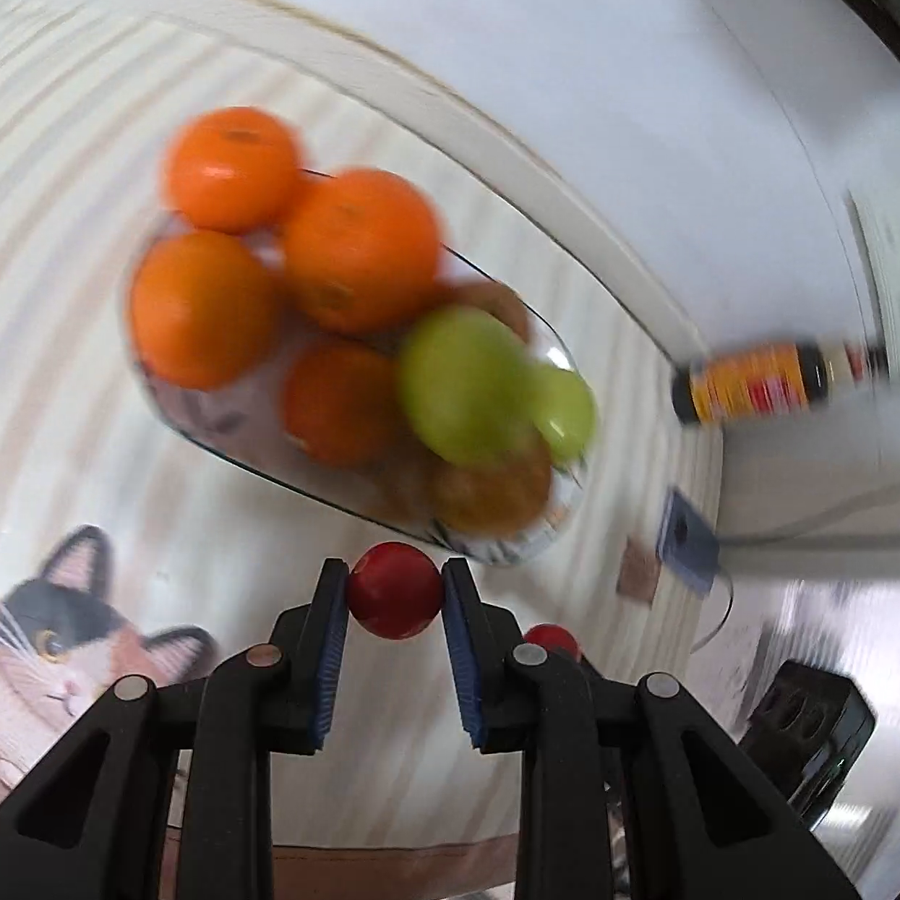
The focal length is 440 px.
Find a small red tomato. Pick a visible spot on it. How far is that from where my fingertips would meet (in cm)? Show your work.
Where the fingertips would meet: at (390, 569), depth ~ 13.1 cm
Small red tomato: at (394, 589), depth ~ 11.0 cm
Forward = object depth - fingertip depth = 11.0 - 13.1 = -2.1 cm
Right of the fingertips ~ 0.1 cm
Down from the fingertips ~ 0.0 cm
Total distance = sqrt(forward**2 + right**2 + down**2) = sqrt((-2.1)**2 + 0.1**2 + 0.0**2) = 2.1 cm
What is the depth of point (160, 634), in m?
0.172
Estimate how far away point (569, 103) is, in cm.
21.1
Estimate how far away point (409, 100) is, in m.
0.242
